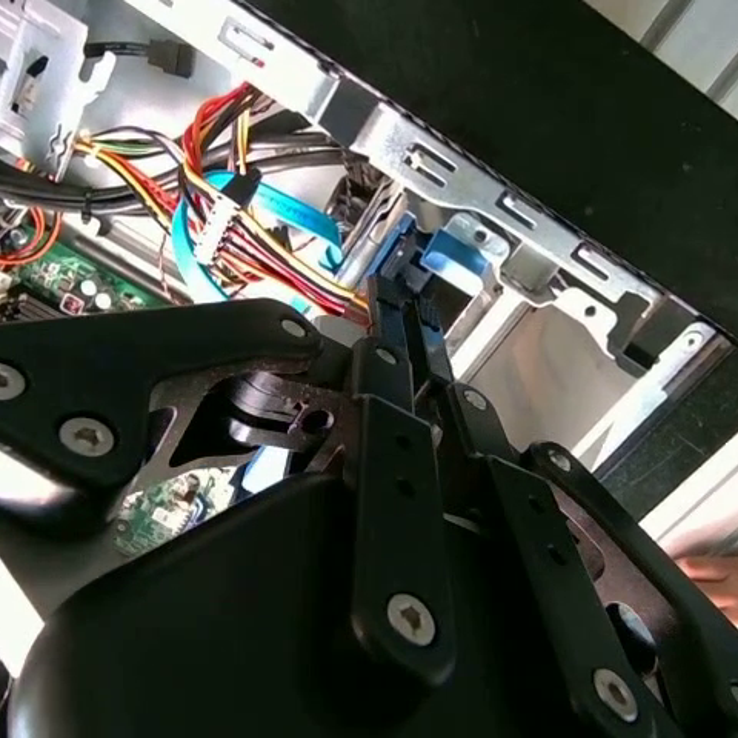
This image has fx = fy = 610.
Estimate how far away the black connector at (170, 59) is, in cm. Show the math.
Physical size ~ 2.0 cm
Opposite edges: (148, 59), (192, 59)
Size in the image = 192 - 148 = 44 px
Depth = focal length * physical size / size in the image = 610 * 2.0 / 44 = 27.7 cm
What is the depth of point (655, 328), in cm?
15.0
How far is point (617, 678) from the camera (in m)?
0.070
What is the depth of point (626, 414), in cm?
16.0
